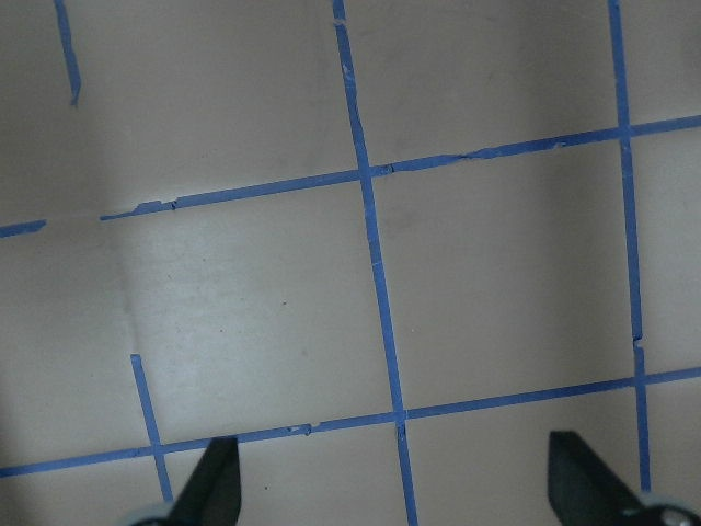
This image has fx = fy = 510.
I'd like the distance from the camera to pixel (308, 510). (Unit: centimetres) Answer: 53.2 cm
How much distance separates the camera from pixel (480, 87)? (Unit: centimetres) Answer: 45.4 cm
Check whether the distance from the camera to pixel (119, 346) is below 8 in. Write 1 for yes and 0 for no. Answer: 0
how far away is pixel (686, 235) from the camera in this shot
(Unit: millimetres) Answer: 479 mm
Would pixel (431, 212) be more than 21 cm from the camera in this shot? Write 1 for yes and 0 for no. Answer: 1
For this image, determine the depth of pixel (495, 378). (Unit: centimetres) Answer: 50.6 cm
